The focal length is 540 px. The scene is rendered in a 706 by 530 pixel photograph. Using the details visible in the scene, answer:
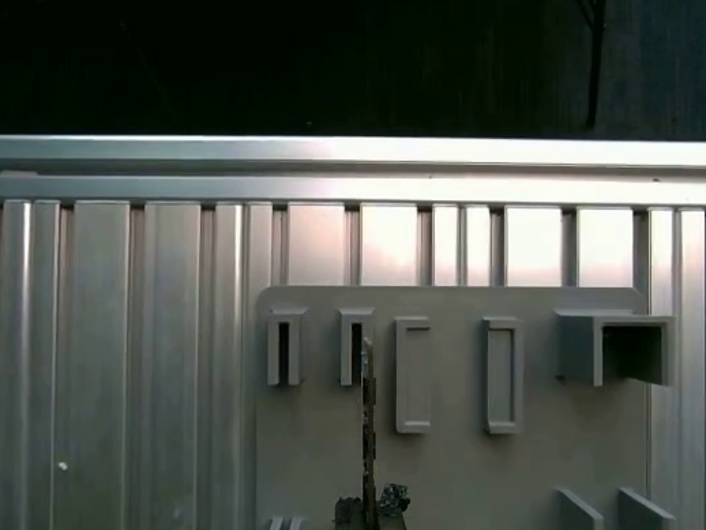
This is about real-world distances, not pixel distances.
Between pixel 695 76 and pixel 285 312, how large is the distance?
125.9 centimetres

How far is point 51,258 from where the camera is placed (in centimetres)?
29.1

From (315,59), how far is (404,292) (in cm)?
97.2

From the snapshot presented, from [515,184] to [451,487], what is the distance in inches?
6.58

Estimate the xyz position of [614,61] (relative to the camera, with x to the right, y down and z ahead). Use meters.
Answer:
(0.550, -0.428, 1.176)

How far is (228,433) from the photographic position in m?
0.286

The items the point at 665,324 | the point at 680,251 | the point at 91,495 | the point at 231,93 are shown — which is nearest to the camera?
the point at 665,324

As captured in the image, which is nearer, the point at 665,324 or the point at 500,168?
the point at 665,324

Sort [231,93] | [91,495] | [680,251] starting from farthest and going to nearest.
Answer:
[231,93] > [680,251] > [91,495]

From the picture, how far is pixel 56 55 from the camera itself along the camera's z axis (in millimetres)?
1128

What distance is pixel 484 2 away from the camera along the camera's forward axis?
1171mm

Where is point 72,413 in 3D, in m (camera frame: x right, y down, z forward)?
(-0.153, 0.081, 0.284)

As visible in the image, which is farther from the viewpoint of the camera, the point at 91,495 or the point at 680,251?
the point at 680,251

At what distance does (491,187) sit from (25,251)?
25.9 centimetres

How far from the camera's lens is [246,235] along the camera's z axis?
0.970ft

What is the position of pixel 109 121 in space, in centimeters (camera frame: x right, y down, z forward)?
(-50.8, -29.9, 112.0)

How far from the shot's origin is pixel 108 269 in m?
0.291

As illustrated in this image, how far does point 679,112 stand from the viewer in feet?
3.842

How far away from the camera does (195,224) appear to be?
0.294 metres

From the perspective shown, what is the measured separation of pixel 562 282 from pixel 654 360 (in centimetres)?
6.1

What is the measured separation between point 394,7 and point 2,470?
1133 mm

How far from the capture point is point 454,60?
1.157 metres
